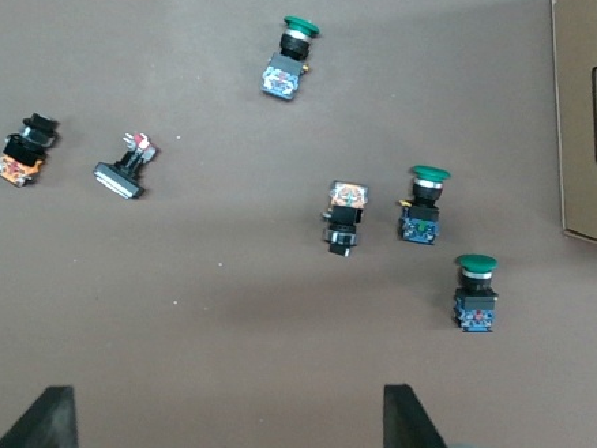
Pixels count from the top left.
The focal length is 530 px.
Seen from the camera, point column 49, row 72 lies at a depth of 540 millimeters.
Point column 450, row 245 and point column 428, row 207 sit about 60 millimeters from each other.
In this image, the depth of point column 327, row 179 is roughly 567 millimeters.
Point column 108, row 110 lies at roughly 548 millimeters from the camera.
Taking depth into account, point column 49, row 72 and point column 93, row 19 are 74 millimeters apart.
